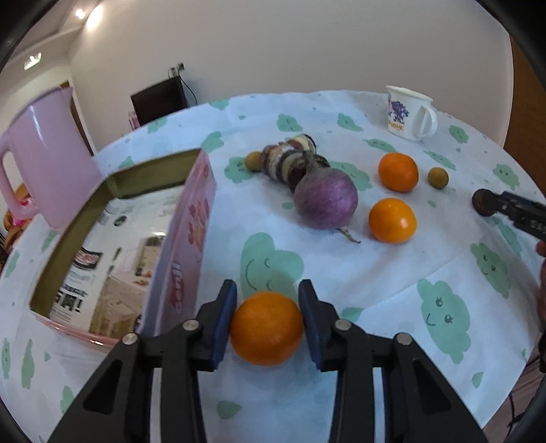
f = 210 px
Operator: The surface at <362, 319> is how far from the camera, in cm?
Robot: roughly 10.8 cm
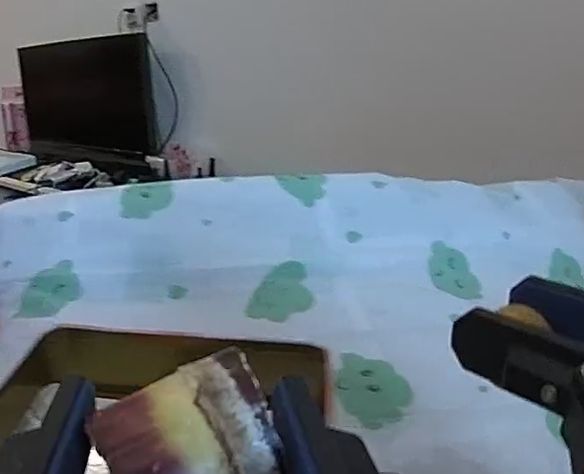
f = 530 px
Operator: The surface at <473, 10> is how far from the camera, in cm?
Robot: roughly 123.6 cm
